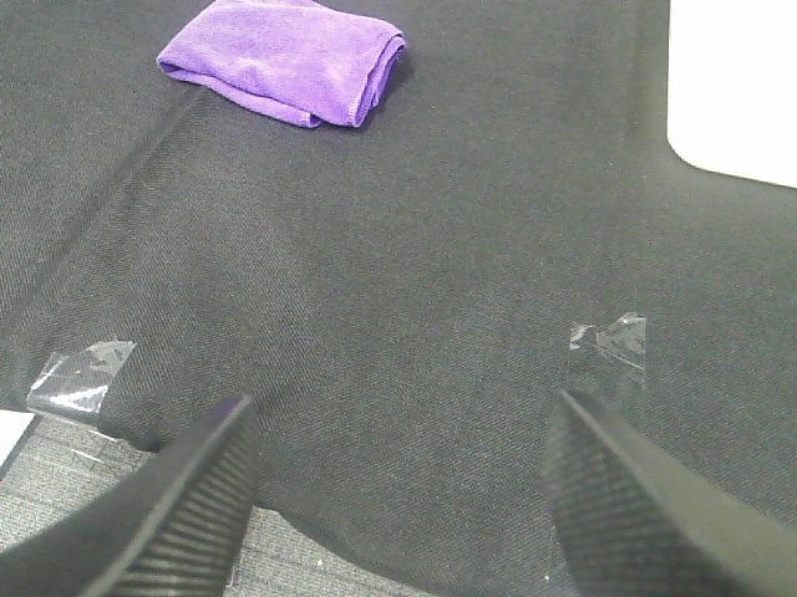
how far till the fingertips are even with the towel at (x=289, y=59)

430 mm.

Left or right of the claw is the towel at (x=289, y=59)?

Left.

